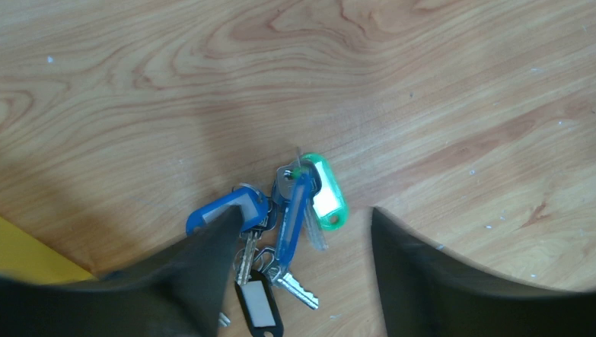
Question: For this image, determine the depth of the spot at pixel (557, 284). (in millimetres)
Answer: Looks like 227 millimetres.

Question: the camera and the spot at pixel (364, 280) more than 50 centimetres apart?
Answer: No.

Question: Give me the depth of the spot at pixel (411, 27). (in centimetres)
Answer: About 18.7 centimetres.

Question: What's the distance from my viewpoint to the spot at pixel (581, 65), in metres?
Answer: The depth is 0.205 metres.

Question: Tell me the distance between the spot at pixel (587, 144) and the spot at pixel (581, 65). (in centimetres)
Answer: They're about 5.3 centimetres apart.

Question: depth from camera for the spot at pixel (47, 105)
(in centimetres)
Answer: Maybe 16.7 centimetres.

